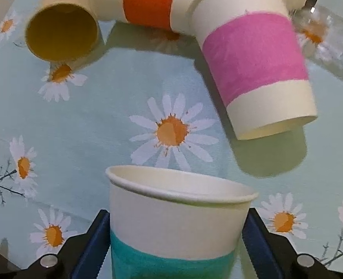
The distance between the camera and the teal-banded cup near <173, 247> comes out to 8.2 centimetres.
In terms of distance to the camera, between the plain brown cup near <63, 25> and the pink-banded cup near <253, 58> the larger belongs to the plain brown cup.
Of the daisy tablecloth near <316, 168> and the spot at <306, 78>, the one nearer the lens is the spot at <306, 78>.
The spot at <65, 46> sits 21.5 centimetres from the camera.
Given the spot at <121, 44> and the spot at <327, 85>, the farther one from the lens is the spot at <121, 44>.
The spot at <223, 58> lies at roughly 13.2 centimetres from the camera.
